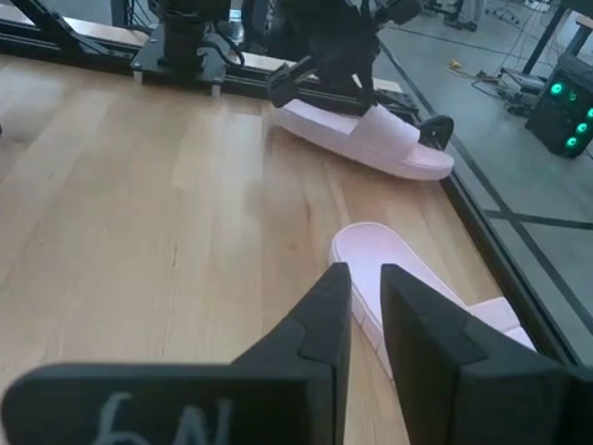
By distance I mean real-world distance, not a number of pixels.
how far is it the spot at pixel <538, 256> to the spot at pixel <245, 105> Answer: Roughly 198.0 cm.
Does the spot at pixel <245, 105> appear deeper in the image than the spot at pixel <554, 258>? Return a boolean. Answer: False
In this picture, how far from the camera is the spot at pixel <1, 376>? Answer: That's 25.2 cm.
